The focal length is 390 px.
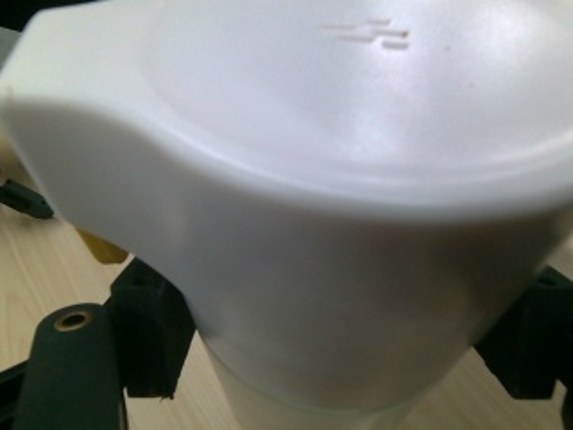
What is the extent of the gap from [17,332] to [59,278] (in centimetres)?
4.4

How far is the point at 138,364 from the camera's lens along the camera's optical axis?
7.4cm

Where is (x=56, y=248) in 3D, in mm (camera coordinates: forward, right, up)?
(306, -182, -26)

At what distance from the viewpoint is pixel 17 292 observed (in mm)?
280

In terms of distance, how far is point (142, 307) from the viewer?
0.236 ft

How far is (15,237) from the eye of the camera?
31.4 cm

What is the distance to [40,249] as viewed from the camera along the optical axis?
0.305 meters

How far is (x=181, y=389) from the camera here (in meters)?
0.236

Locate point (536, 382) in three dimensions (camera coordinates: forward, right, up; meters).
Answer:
(0.076, 0.049, -0.033)

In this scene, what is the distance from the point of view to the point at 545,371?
7.5 centimetres

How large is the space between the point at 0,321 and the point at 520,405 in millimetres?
339

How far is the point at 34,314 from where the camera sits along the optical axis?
0.882 feet

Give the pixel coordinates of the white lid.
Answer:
(339,162)

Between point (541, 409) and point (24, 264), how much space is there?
0.365 m
